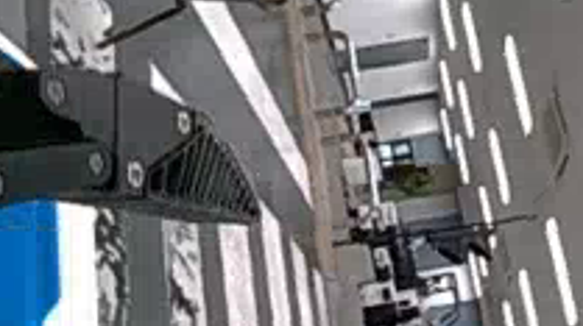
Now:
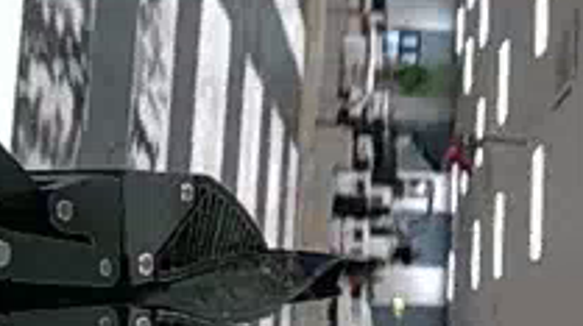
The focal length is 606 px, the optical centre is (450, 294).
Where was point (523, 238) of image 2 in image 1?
[555, 307]
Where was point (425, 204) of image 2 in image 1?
[451, 297]
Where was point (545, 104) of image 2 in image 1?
[546, 177]
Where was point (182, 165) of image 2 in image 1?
[221, 315]
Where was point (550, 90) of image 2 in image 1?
[548, 163]
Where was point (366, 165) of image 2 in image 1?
[388, 274]
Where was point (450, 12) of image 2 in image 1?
[433, 114]
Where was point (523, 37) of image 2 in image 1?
[508, 121]
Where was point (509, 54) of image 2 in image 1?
[498, 140]
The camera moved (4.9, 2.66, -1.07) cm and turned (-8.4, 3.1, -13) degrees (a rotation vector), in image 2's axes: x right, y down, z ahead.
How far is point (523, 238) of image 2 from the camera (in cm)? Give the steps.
Same point in image 1: (555, 307)
Lens distortion: small
With the camera's turn undone = (555, 307) rotated by (8.4, -3.1, 13) degrees = (527, 238)
Parallax in x = 527 - 523 = 4 px, too small to triangulate
Estimated depth ~ 695.7 cm
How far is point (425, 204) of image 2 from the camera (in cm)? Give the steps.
Same point in image 1: (451, 297)
Lens distortion: small
With the camera's turn undone = (451, 297) rotated by (8.4, -3.1, 13) degrees = (428, 205)
Parallax in x = 428 - 425 = 3 px, too small to triangulate
Estimated depth ~ 1061.9 cm
